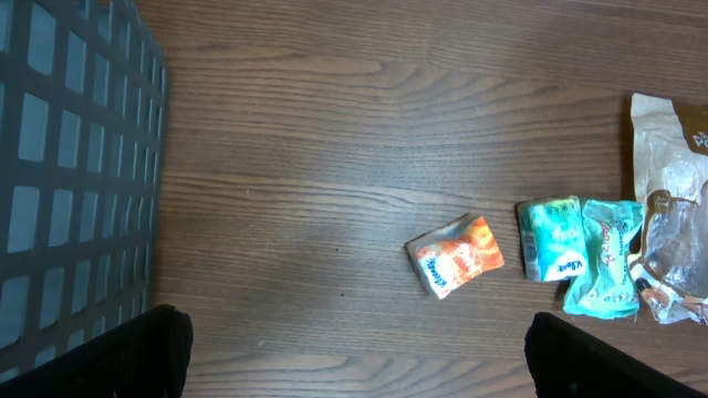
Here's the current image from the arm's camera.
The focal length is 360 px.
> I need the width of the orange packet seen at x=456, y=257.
Somewhere near 7.6 cm.
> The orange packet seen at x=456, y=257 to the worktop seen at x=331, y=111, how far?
Close to 17.8 cm.
